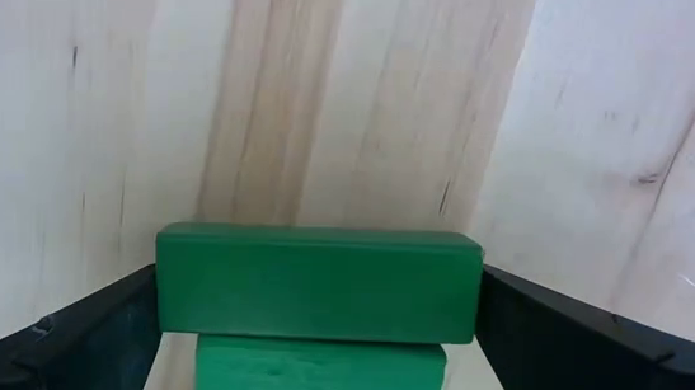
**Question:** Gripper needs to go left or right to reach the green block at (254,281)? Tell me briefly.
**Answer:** Measured against the claw, the green block at (254,281) lies left.

